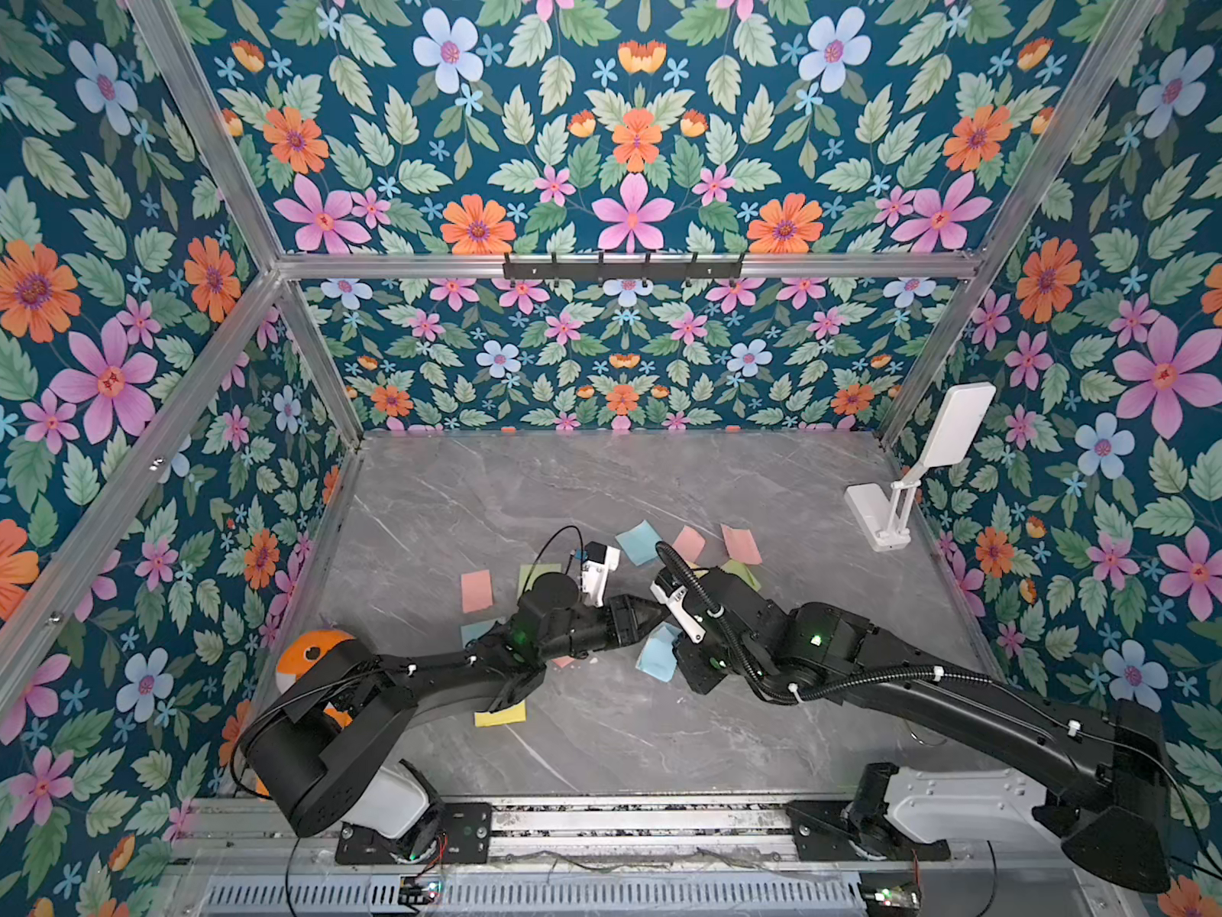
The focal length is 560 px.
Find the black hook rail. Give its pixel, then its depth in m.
(554, 271), 0.935 m
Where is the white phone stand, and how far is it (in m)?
(879, 513), 1.062 m
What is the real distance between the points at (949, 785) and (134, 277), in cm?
109.7
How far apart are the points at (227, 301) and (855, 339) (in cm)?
110.0
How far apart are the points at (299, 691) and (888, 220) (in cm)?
103.9
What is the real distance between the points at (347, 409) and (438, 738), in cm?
71.4
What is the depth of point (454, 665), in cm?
57.5
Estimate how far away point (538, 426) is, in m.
1.255
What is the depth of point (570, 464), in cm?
118.2
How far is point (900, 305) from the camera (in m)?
1.027
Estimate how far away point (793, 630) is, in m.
0.540
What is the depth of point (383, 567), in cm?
102.3
